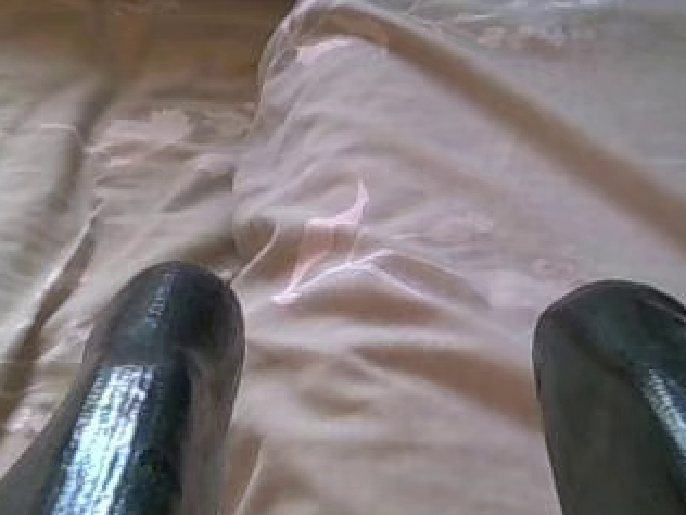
The surface at x=617, y=320 vs the surface at x=663, y=94: is the first one farther from the camera? True or false?
False.
Estimate the camera's range to the surface at x=211, y=390. I need it in centimetres.
8.3 centimeters.
Tell me if the surface at x=5, y=264 is nearer to the camera than 100 centimeters. True or false?
True.
What's the camera's distance to the surface at x=255, y=74? I need it in centimetres.
62.6 centimeters.
the surface at x=174, y=18 vs the surface at x=116, y=233, which is further away
The surface at x=174, y=18.
